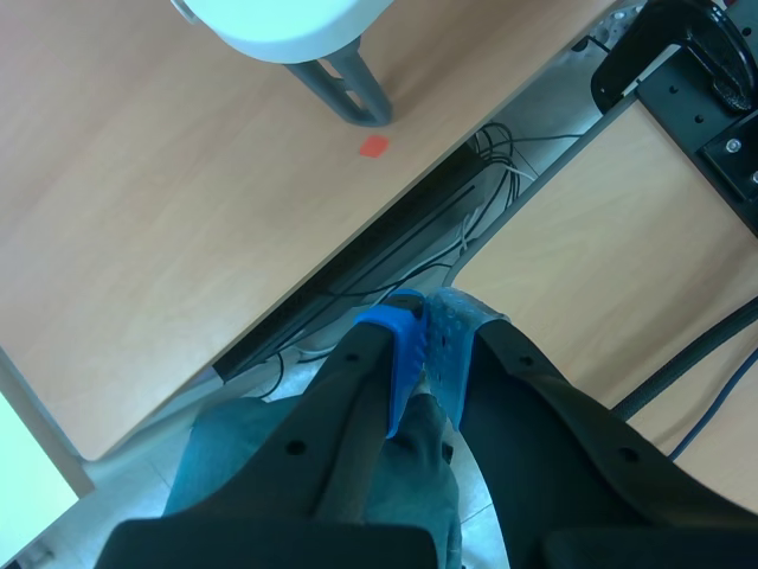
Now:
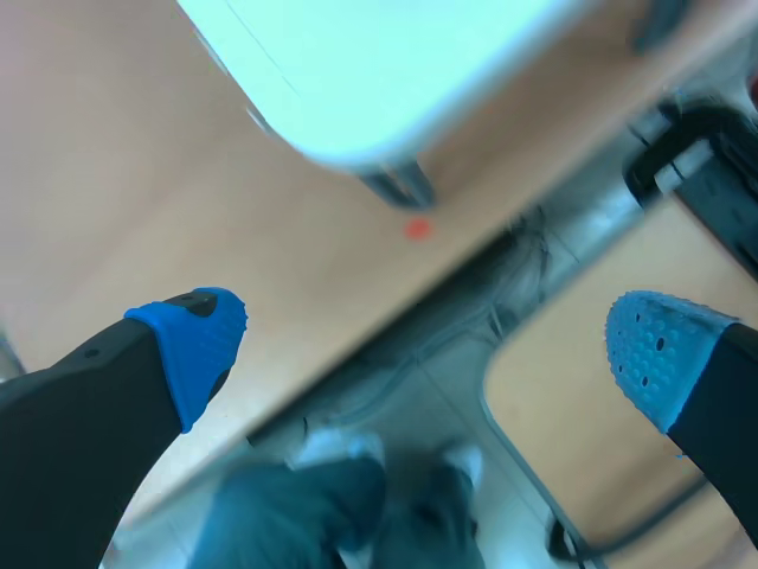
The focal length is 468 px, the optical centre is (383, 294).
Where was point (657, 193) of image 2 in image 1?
[620, 101]
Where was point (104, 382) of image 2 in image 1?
on the gripper
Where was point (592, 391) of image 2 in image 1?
[552, 305]
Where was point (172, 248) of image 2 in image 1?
[117, 177]
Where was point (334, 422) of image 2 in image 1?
[311, 361]
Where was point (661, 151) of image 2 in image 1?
[624, 58]
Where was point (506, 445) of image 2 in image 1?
hidden
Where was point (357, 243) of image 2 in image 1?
[312, 164]
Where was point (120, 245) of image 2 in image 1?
[60, 177]
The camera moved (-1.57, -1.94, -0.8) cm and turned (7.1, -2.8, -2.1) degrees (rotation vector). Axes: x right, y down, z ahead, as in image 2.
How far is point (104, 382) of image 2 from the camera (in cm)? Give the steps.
Match in image 1: it moves with the camera, so can't triangulate
Depth by eye ≈ 7.4 cm
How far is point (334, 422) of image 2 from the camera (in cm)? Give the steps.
Match in image 1: (311, 361)
Lens distortion: small
Corrected for the turn = (311, 361) rotated by (-7.1, 2.8, 2.1) degrees = (329, 419)
Disparity in x = 329 − 334 = -5 px, too small to triangulate
Depth by eye ≈ 123.7 cm
